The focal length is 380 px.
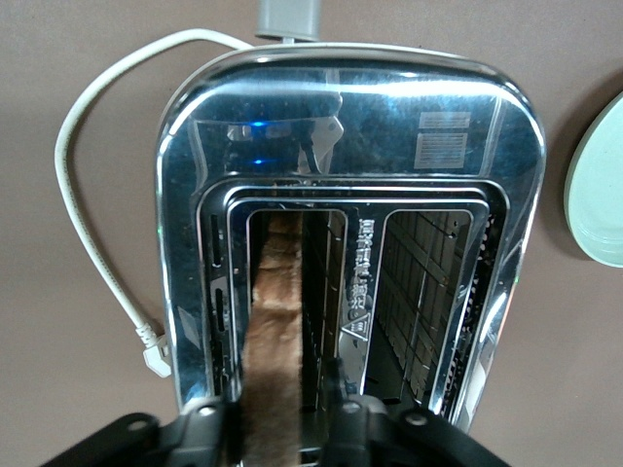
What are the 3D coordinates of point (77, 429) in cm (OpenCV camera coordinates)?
(-24.4, 19.8, 38.5)

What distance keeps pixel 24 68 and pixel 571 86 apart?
16.72 inches

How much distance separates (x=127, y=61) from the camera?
26.1cm

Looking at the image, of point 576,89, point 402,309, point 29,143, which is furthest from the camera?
point 576,89

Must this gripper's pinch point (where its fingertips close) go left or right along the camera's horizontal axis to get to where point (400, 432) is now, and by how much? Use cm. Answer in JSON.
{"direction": "right", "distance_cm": 3.6}

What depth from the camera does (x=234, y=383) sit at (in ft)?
0.448

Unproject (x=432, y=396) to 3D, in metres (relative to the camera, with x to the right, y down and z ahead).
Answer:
(0.059, 0.080, 0.189)

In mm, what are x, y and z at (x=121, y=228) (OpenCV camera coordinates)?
(-160, -8, 310)

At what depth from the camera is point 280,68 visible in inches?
4.61

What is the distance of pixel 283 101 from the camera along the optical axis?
120mm

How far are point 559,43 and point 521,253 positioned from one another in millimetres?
249

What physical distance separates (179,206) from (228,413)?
0.231 ft

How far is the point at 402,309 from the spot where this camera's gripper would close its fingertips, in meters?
0.070

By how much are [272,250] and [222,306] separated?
1.17 inches

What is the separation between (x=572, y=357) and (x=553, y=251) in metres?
0.165

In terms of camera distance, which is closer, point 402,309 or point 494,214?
point 494,214

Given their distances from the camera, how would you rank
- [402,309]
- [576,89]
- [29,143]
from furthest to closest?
[576,89] → [29,143] → [402,309]

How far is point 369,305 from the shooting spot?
157 millimetres

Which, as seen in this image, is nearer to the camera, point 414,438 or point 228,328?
point 414,438

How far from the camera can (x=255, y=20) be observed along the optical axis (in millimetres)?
266

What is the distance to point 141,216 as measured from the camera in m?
0.309

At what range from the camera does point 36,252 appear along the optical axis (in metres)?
0.306

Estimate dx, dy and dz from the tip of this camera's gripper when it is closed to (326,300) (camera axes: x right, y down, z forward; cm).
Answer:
(1.6, -3.5, 0.3)

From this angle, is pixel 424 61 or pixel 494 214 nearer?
pixel 424 61

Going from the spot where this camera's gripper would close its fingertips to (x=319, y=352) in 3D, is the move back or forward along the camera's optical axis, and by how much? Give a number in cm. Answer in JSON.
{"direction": "forward", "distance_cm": 2.3}

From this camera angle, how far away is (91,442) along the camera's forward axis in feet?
0.332

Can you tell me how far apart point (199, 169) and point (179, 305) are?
0.054 meters
